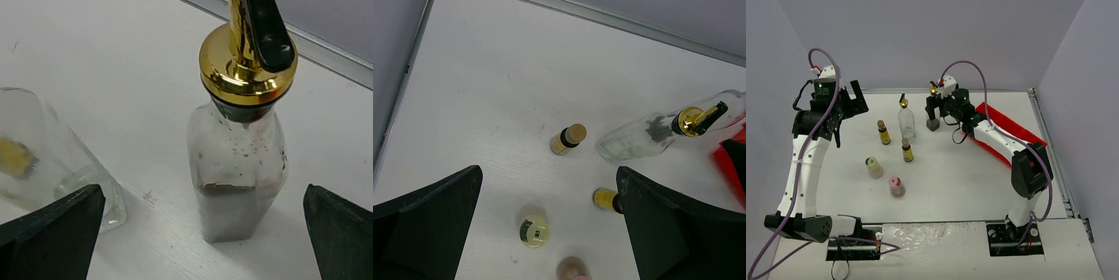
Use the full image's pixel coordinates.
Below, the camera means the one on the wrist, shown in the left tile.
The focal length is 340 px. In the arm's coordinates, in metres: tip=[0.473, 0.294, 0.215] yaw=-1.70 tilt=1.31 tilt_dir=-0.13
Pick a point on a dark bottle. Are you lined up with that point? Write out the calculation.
Dark bottle: pixel (236, 154)
Where the gripper would land if it went straight down: (208, 256)
Gap right in the image: about 0.017 m
Gap up in the image: about 0.017 m
Image right, in the arm's axes = (cos(yaw), sin(yaw)) = (cos(-1.70), sin(-1.70)) = (-0.129, -0.992)
Image up, in the arm's axes = (-sin(yaw), cos(yaw)) = (0.992, -0.129)
Move = gap right * image right + gap up * image up = 0.017 * (-0.129, -0.992) + 0.017 * (0.992, -0.129) = (0.015, -0.019) m
Target = tip + move = (0.473, 0.294) + (0.015, -0.019) = (0.488, 0.275) m
Distance to move = sqrt(0.015^2 + (-0.019)^2) = 0.024 m
Lined up (within 0.02 m)? 0.024 >= 0.02, so no
